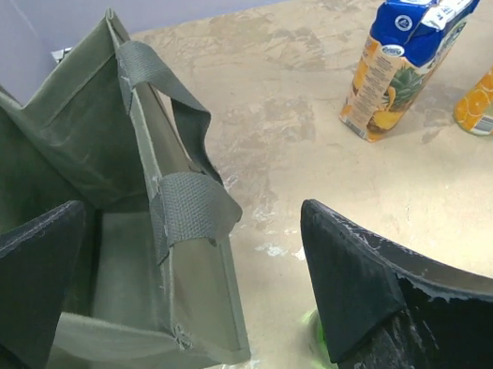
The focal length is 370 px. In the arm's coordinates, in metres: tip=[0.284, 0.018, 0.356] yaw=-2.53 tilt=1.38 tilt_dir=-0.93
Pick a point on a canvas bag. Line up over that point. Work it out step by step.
Canvas bag: at (1, 163)
Where the gripper would land: (207, 241)
Gap right in the image: about -0.213 m
Gap up in the image: about 0.112 m
Image right, in the arm's axes = (cos(yaw), sin(yaw)) = (cos(-2.53), sin(-2.53)) = (-0.819, -0.574)
Image up, in the arm's axes = (-sin(yaw), cos(yaw)) = (0.574, -0.819)
Move = gap right * image right + gap up * image up = -0.213 * (-0.819, -0.574) + 0.112 * (0.574, -0.819) = (0.239, 0.031) m
New position = tip + move = (0.284, 0.018) + (0.239, 0.031) = (0.523, 0.049) m
Length of the move = sqrt(0.239^2 + 0.031^2) = 0.241 m
Lined up to begin with (within 0.02 m)? 0.241 >= 0.02, so no
